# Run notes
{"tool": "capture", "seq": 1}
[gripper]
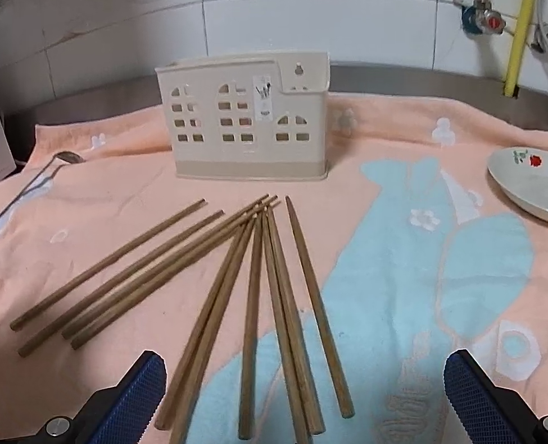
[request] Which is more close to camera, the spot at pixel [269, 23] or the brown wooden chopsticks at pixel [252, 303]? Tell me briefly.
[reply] The brown wooden chopsticks at pixel [252, 303] are in front.
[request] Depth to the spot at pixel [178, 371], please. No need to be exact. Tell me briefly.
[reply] It's roughly 200 mm from the lens.
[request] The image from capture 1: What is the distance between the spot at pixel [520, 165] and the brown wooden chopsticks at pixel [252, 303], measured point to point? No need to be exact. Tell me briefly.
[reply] Somewhere around 408 mm.
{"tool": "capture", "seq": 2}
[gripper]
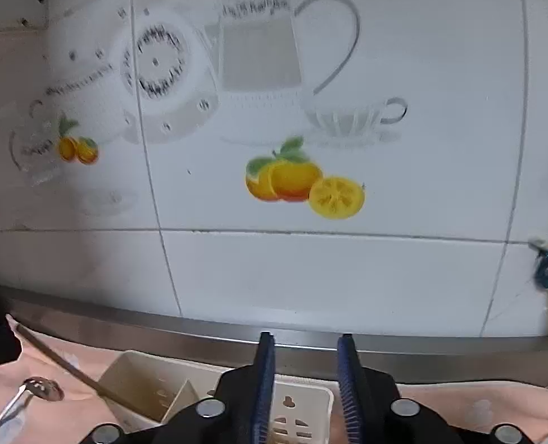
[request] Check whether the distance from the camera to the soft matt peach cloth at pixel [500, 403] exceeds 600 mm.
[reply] No.
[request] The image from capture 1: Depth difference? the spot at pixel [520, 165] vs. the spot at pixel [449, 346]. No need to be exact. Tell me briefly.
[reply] Depth difference is 190 mm.
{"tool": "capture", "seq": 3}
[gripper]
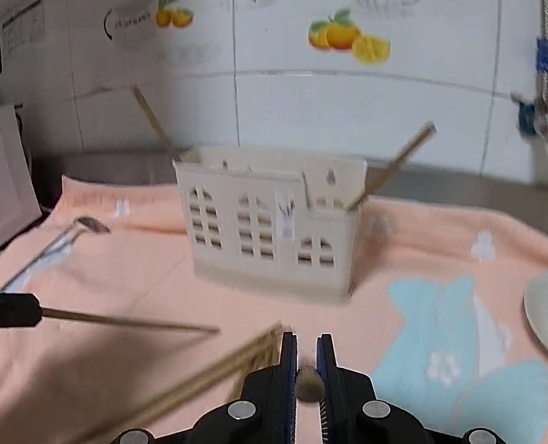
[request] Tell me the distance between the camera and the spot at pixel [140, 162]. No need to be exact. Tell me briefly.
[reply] The camera is 522 mm from the spot at pixel [140, 162].
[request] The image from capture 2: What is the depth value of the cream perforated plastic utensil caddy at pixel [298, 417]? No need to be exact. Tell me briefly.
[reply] Depth: 257 mm.
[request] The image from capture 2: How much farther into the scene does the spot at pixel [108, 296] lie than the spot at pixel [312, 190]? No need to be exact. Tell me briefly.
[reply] The spot at pixel [108, 296] is farther by 118 mm.
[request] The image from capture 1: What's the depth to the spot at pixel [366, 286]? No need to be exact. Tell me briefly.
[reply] Somewhere near 256 mm.
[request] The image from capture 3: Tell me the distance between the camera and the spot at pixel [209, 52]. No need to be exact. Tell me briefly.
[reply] About 435 mm from the camera.
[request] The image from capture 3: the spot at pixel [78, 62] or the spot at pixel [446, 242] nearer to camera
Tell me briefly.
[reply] The spot at pixel [446, 242] is closest.
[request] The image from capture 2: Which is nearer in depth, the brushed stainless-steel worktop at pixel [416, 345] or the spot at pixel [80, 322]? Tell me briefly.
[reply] The brushed stainless-steel worktop at pixel [416, 345] is closer.
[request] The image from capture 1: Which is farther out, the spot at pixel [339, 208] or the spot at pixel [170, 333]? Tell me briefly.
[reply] I think the spot at pixel [339, 208].
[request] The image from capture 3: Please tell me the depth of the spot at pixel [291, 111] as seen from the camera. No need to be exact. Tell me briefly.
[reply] Close to 442 mm.
